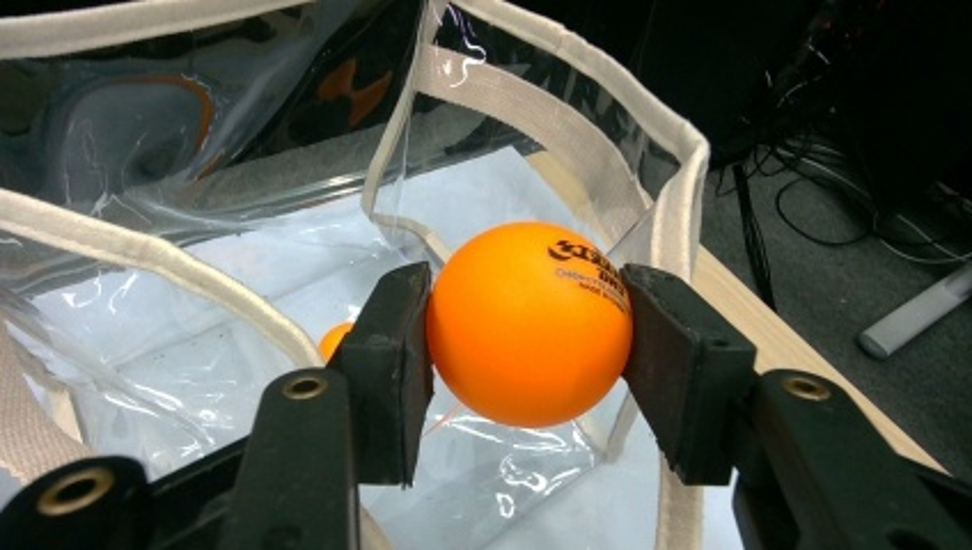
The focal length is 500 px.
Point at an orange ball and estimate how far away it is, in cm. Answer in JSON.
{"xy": [528, 315], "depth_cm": 8.1}
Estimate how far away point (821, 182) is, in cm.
151.8
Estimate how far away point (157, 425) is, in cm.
27.4
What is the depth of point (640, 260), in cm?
14.2
